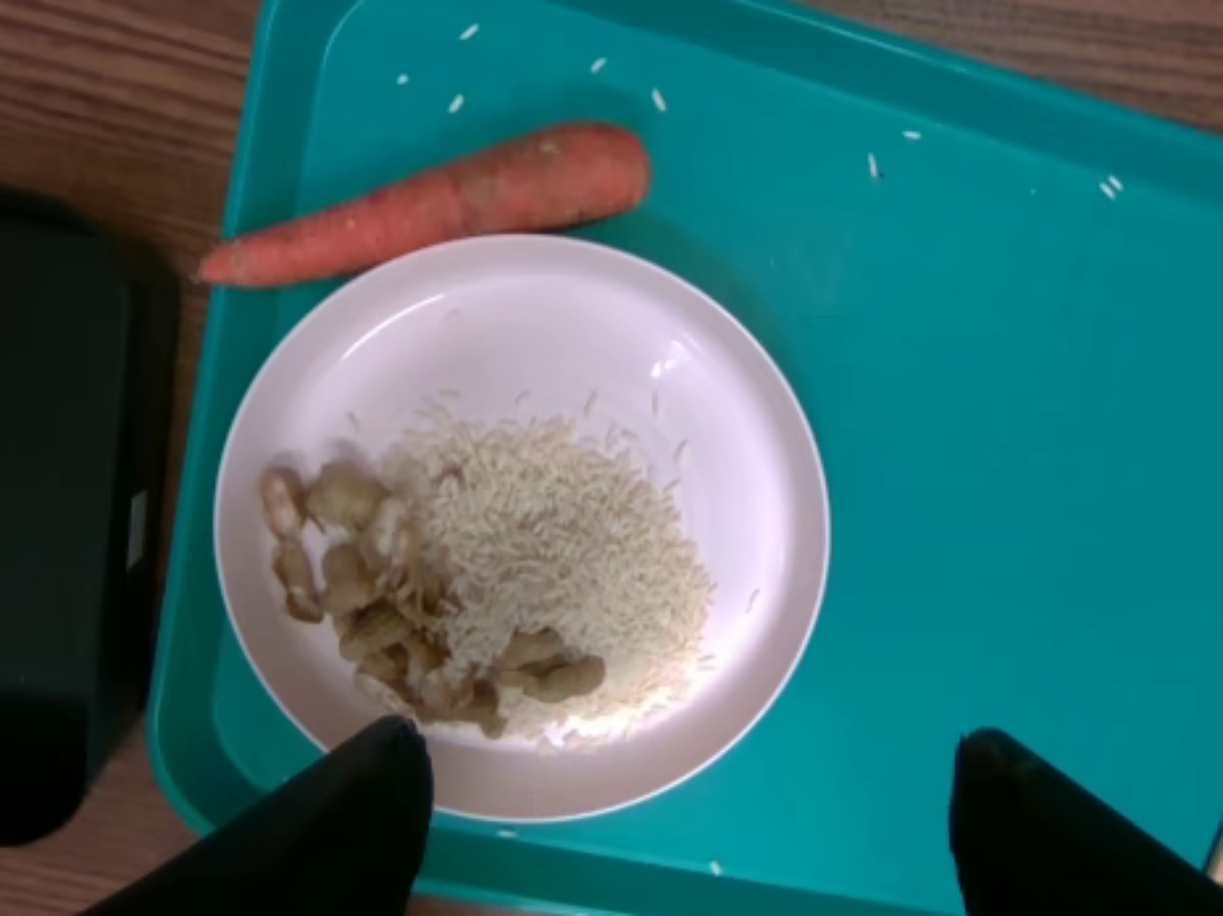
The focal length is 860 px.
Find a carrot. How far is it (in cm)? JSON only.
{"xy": [566, 177], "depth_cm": 23.6}
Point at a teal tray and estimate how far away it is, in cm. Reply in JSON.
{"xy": [1092, 367], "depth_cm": 28.9}
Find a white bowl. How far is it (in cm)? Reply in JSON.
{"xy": [490, 317], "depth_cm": 25.9}
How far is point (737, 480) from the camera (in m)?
0.276
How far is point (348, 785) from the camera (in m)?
0.075
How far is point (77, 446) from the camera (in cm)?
26.1
